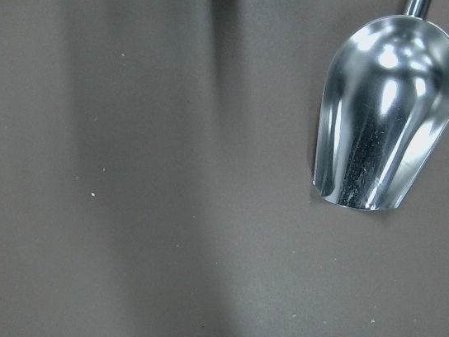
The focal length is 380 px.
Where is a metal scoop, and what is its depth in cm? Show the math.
Pixel: (385, 116)
Edges: (331, 202), (427, 21)
Apparent size = √((427 − 331)² + (202 − 21)²) = 205 px
True size ≈ 14.7 cm
Distance from the camera = focal length × true size / apparent size = 380 × 14.7 / 205 = 27.2 cm
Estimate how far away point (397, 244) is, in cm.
32.3
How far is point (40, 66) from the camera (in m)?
0.32
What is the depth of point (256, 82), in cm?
31.4
